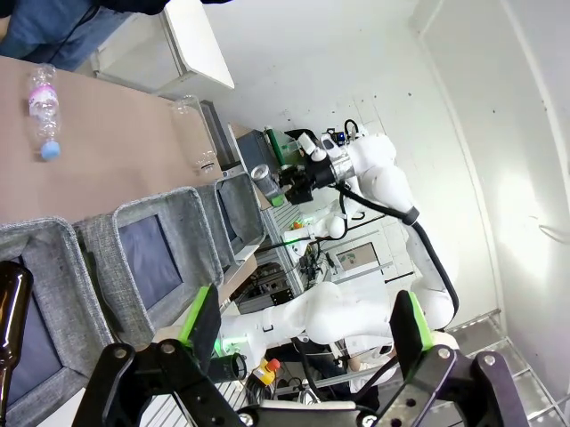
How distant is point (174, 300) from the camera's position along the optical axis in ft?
2.012

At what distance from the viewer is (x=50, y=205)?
1.337 ft

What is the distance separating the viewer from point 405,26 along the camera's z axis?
2959 mm

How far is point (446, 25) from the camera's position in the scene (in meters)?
2.265

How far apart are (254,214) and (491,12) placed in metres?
2.155

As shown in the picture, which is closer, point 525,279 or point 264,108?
point 525,279

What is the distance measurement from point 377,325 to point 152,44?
70.16 inches

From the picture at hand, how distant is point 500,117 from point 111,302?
276.8cm

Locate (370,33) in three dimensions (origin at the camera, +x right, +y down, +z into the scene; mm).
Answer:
(926, -1992, 3000)

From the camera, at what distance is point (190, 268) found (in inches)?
26.87

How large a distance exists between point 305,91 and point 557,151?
8.407 ft

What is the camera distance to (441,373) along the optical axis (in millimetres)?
83

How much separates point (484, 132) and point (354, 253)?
1642mm

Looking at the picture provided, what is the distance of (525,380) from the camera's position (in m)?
2.285

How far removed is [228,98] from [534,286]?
379.2 centimetres

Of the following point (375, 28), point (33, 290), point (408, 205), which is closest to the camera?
point (33, 290)

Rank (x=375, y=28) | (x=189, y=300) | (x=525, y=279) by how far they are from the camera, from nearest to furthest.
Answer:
(x=189, y=300)
(x=525, y=279)
(x=375, y=28)

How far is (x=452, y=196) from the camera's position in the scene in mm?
3143

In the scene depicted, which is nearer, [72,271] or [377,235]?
[72,271]

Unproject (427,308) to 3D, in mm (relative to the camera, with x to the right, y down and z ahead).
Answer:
(350, 221, 718)

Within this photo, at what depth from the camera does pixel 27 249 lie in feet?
1.056

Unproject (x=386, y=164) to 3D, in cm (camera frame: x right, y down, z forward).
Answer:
(26.3, -13.9, 79.6)

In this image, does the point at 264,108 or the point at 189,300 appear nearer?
the point at 189,300
